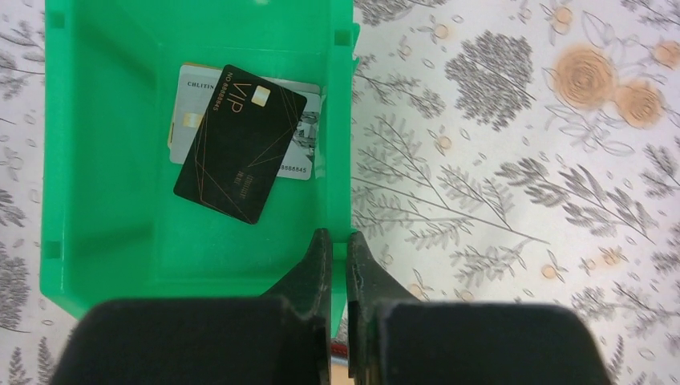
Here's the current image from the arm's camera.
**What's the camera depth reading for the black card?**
207 millimetres

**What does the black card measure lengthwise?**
82 millimetres

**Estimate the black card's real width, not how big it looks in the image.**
51 millimetres

